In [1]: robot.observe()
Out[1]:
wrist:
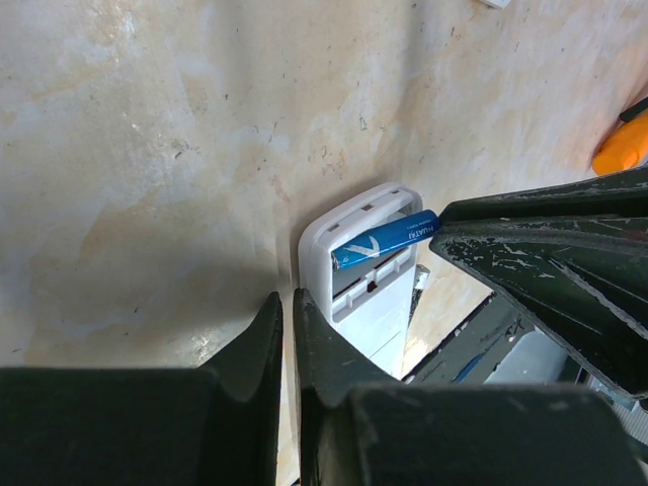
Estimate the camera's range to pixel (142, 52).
I'd estimate 8.6 cm.
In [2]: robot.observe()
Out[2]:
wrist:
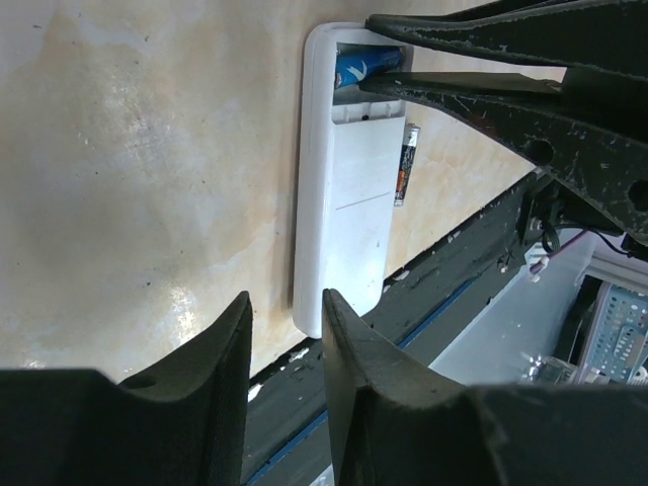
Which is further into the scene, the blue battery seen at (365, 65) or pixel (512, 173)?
Farther: pixel (512, 173)
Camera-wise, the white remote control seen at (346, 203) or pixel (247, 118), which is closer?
It's pixel (247, 118).
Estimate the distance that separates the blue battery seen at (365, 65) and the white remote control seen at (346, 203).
Looks like 5.5 cm.
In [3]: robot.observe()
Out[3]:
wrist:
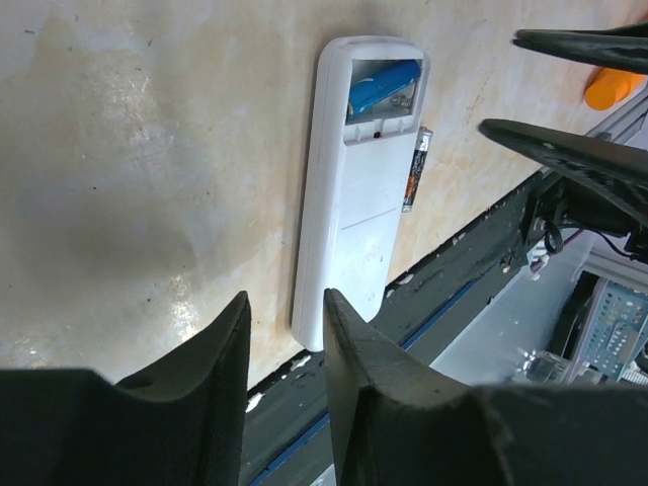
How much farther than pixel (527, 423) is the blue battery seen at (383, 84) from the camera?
By about 12.9 cm.
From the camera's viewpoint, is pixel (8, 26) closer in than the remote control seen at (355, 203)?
yes
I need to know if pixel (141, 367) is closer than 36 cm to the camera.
yes
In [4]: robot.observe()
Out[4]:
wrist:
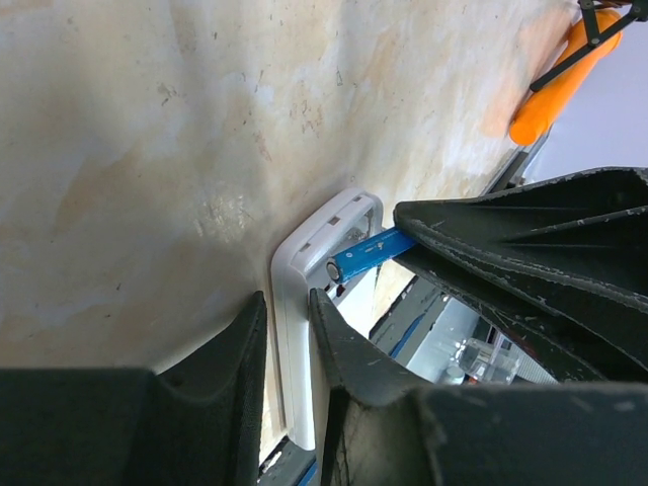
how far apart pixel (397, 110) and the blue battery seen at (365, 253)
My estimate is 7.1 cm.
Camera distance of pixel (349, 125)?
The depth is 15.8 cm.
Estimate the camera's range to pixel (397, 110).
I'd estimate 18.9 cm.
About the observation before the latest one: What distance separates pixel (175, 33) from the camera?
It's about 11.2 cm away.
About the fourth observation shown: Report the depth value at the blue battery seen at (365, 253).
Depth: 15.5 cm.
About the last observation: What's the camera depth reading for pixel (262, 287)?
Roughly 14.9 cm.
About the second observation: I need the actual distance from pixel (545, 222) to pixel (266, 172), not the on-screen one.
35.6 cm or so.
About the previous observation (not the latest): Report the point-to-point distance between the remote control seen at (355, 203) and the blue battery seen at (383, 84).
4.5 cm or so.
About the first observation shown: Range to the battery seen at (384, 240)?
Looks like 15.3 cm.
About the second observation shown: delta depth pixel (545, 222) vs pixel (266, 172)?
26.8 cm.
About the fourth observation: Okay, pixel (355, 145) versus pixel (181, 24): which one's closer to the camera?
Pixel (181, 24) is in front.
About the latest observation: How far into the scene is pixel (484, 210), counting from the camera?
It's roughly 16.4 cm from the lens.
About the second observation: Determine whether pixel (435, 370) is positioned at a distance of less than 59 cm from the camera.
yes
